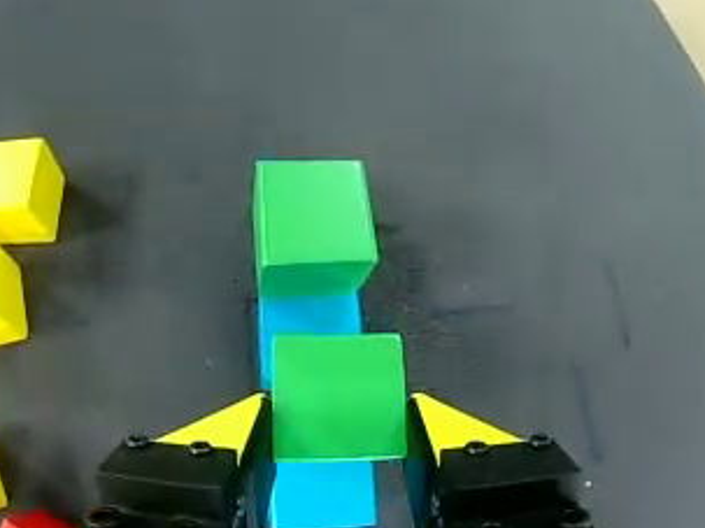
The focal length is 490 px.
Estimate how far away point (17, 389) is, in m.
0.14
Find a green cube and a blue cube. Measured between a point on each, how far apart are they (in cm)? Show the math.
Green cube: pixel (338, 403), depth ≈ 10.1 cm
Blue cube: pixel (319, 496), depth ≈ 12.0 cm
Gap across the image ≈ 3.7 cm
Depth gap = 12.0 - 10.1 = 1.9 cm
Distance = √(gap across the image² + depth gap²) = √(3.7² + 1.9²) = 4.2 cm
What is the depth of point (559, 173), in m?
0.23
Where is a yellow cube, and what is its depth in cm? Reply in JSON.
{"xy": [12, 187], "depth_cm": 14.1}
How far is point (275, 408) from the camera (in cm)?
9.9
